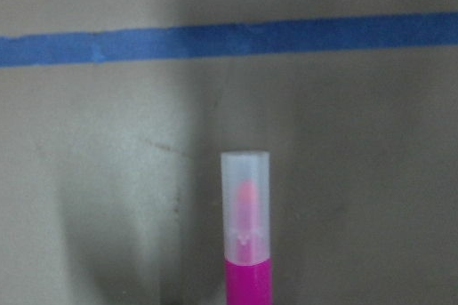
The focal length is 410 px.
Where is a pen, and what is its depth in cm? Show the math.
Position in the image: (244, 168)
Endpoints: (226, 274), (270, 273)
Size in pixels = √((270 − 226)² + (274 − 273)²) = 44 px
Actual size ≈ 1.5 cm
Depth = focal length × actual size ÷ size in pixels = 410 × 1.5 ÷ 44 = 14.0 cm
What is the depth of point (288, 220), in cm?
14.4
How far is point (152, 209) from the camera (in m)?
0.146
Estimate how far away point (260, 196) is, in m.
0.138
